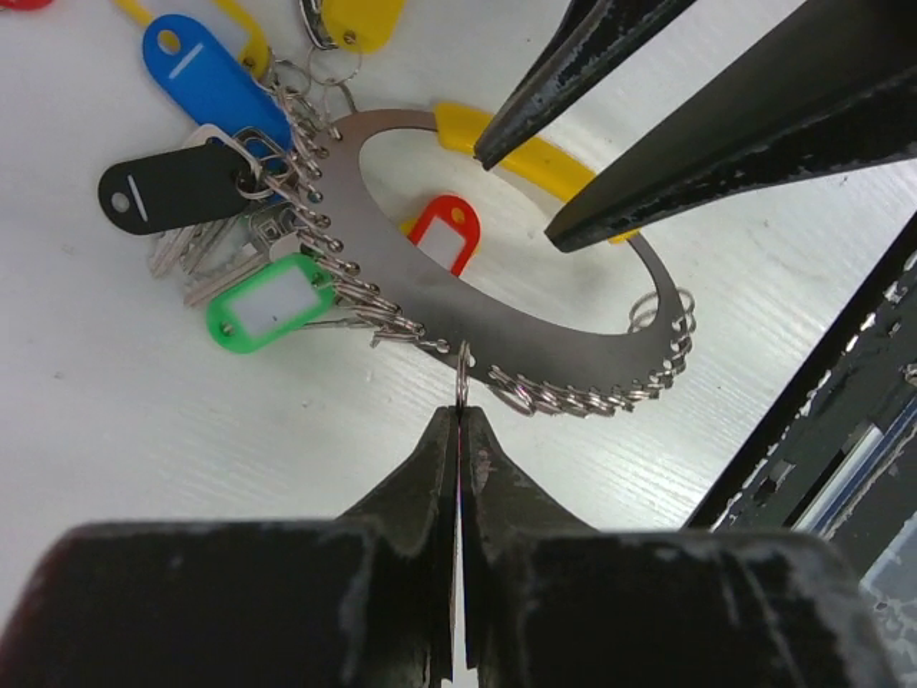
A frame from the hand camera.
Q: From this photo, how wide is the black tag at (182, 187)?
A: approx. 2.2 cm
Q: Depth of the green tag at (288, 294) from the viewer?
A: approx. 19.1 cm
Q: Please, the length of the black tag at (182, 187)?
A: approx. 4.8 cm
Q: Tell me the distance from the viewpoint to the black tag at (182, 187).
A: approx. 17.0 cm
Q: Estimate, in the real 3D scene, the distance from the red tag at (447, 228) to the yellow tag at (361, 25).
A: approx. 6.8 cm
